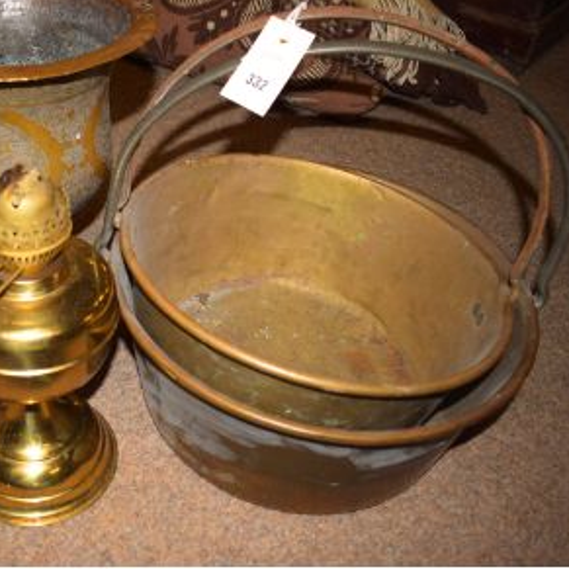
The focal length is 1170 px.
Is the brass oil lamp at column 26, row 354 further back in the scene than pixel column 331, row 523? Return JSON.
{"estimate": false}
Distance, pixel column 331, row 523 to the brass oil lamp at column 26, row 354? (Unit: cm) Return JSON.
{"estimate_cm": 30}
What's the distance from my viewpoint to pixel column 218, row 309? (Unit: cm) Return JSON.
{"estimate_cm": 108}
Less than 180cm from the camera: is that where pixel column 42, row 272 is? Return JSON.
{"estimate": true}
